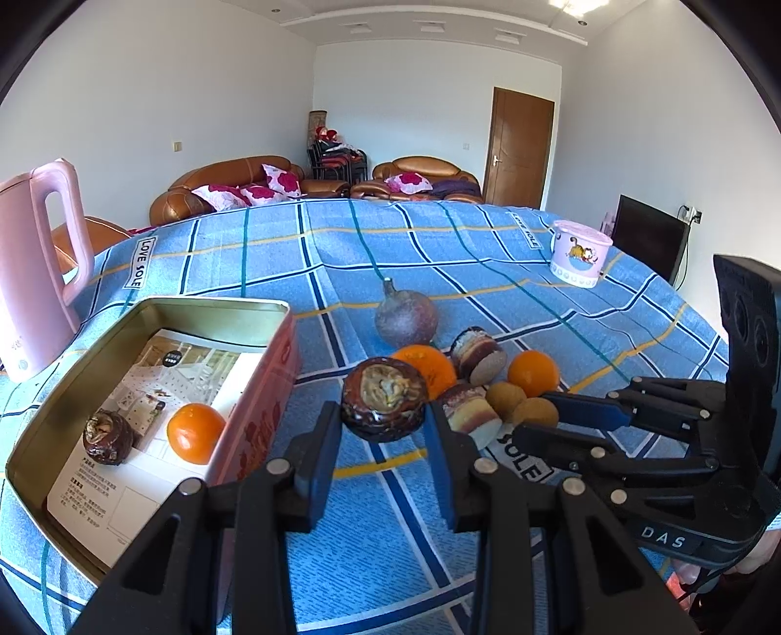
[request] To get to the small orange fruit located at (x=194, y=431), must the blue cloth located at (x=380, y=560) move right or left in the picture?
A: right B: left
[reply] B: left
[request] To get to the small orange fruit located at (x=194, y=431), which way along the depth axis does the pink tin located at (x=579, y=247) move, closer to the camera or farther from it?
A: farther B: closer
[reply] B: closer
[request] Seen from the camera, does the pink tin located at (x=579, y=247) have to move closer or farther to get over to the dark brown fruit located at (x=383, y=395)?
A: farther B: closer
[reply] B: closer
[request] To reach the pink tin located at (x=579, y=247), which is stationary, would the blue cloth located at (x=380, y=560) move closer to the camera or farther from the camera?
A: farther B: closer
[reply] A: farther
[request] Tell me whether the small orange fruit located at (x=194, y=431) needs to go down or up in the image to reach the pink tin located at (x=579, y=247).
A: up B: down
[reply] A: up
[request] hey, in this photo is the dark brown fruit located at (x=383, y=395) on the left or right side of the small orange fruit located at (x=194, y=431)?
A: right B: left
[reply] A: right
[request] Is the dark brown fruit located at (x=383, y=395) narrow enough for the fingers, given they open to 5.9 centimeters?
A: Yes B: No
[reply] A: Yes
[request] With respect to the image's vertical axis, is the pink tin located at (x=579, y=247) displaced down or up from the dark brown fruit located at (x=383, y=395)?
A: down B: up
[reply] B: up
